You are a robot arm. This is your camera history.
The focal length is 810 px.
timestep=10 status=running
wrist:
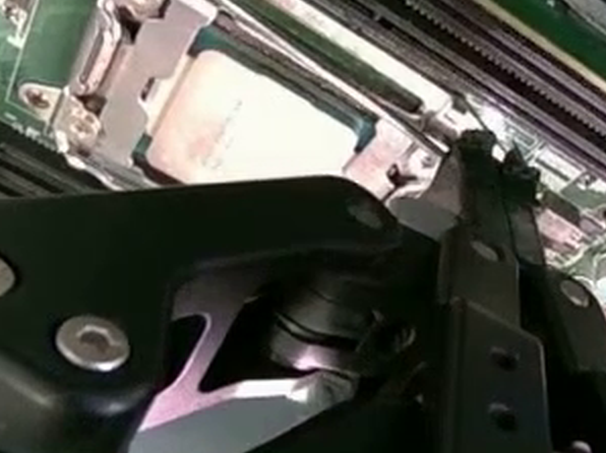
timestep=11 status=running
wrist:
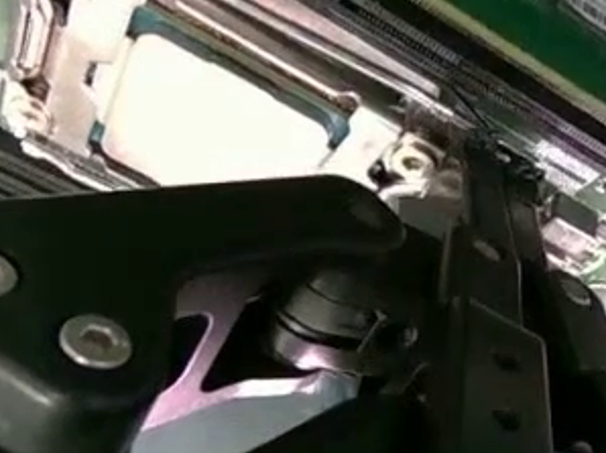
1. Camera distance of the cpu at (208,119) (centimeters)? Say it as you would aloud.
Sixteen centimetres.
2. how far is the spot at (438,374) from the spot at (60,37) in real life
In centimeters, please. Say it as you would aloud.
Ten centimetres.
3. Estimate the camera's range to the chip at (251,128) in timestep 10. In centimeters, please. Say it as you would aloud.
Eighteen centimetres.
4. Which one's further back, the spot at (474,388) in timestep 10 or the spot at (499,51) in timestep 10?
The spot at (499,51) in timestep 10.
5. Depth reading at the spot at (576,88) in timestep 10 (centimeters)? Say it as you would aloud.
Sixteen centimetres.
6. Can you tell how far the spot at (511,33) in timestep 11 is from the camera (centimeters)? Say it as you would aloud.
Nine centimetres.
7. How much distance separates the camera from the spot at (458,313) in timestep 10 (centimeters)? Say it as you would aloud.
Nine centimetres.
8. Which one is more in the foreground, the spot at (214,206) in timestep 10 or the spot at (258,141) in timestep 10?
The spot at (214,206) in timestep 10.
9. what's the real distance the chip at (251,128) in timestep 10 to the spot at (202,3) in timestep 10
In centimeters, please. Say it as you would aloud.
Three centimetres.
